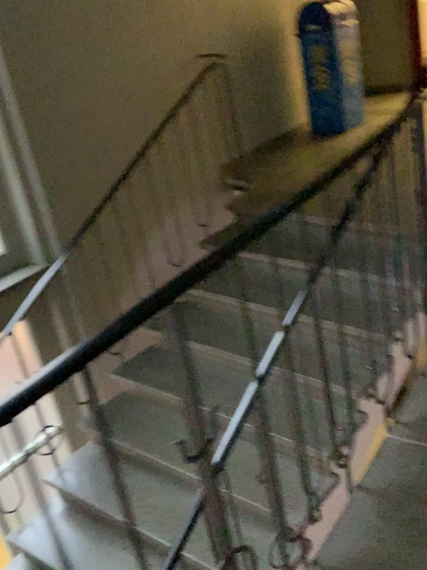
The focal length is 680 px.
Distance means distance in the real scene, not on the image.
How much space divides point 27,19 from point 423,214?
2.50m

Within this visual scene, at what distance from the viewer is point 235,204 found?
184 inches

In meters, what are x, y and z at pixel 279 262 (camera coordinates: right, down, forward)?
(0.39, -0.14, 3.97)

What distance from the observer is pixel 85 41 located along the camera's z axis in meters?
4.17

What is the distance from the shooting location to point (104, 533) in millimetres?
3614

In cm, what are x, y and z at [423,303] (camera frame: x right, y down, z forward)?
(82, 7, 262)

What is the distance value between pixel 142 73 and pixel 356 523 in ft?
11.7

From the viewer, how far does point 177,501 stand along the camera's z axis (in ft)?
11.1

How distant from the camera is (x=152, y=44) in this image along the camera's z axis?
15.3 feet

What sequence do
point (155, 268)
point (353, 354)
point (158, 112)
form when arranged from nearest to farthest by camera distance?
point (353, 354)
point (155, 268)
point (158, 112)

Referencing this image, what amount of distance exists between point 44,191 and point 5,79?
0.67m

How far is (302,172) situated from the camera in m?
4.81

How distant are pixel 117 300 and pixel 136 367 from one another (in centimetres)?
48

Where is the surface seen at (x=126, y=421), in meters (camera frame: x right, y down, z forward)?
(-0.51, 0.80, 4.02)

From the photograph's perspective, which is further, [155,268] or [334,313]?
[155,268]

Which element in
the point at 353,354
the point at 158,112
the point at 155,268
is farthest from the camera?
the point at 158,112

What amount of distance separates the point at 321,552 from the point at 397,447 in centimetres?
46

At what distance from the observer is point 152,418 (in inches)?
155

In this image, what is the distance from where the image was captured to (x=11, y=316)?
402 cm

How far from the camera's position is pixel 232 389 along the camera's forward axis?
3.47m

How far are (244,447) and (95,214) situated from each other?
208 centimetres
